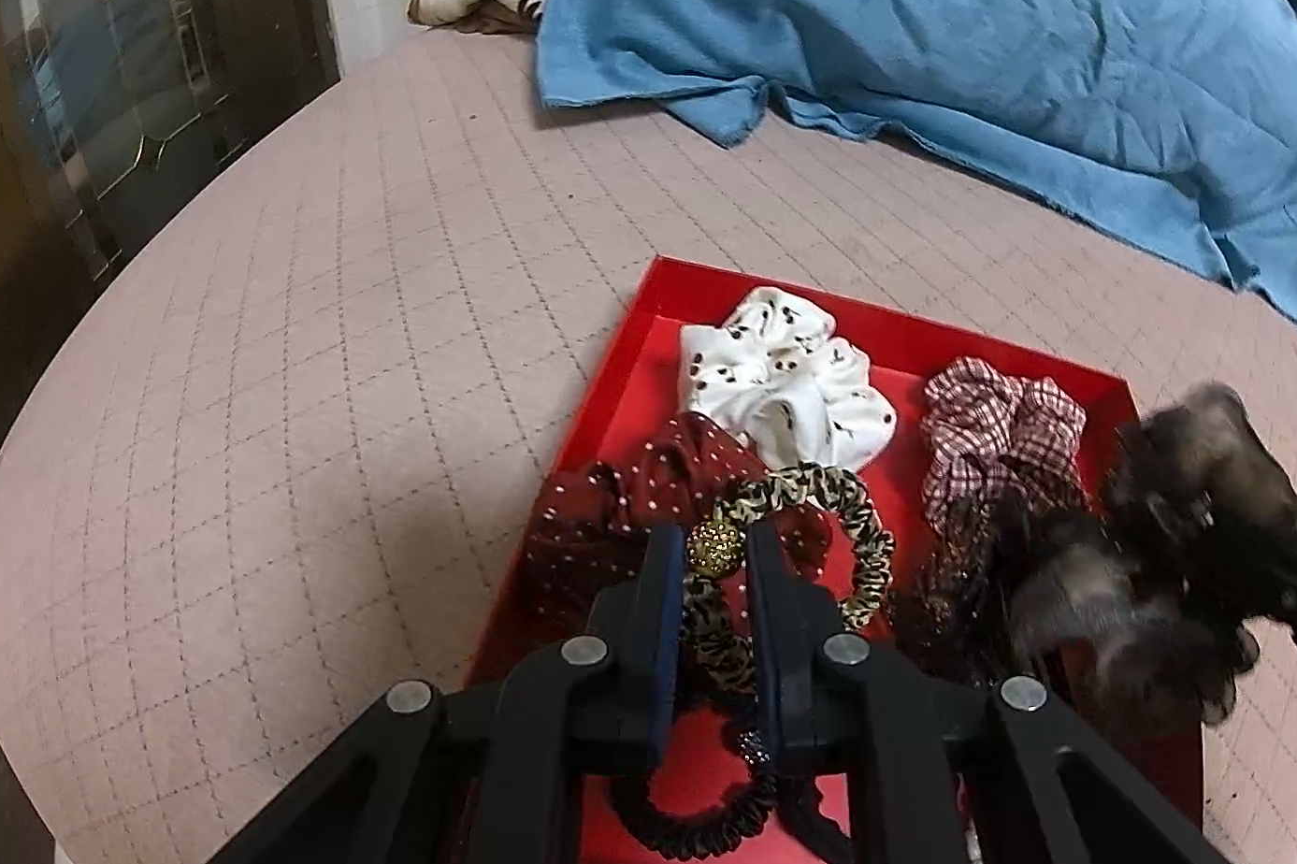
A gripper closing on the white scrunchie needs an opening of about 8.1 cm.
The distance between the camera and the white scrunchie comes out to 18.0 cm.
